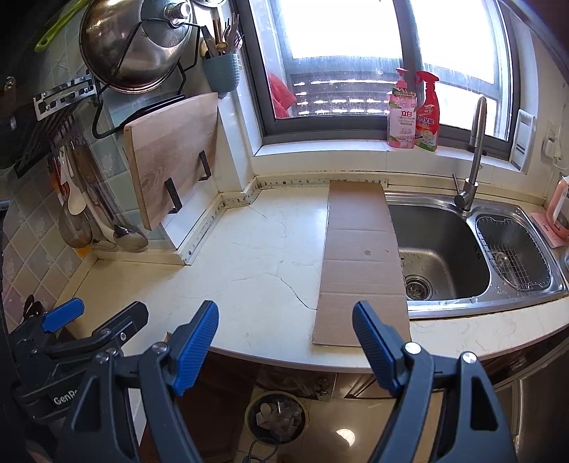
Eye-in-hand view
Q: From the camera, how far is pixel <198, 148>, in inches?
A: 18.5 in
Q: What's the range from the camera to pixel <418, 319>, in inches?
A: 12.4 in
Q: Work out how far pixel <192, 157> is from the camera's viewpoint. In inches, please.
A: 18.1 in
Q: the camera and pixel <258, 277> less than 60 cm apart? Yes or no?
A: yes
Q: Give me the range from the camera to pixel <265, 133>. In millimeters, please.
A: 757 mm
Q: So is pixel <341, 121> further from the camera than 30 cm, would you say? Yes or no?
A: yes
